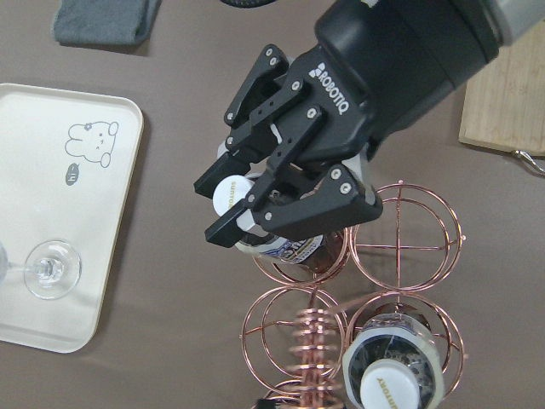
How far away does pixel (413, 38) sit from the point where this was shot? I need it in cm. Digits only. 17.0
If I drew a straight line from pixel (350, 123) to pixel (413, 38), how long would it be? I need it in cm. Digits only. 4.4
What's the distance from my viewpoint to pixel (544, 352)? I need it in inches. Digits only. 16.4
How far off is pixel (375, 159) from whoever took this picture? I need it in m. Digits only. 0.467
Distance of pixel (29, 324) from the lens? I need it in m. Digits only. 0.459
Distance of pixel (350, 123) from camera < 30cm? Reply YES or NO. YES
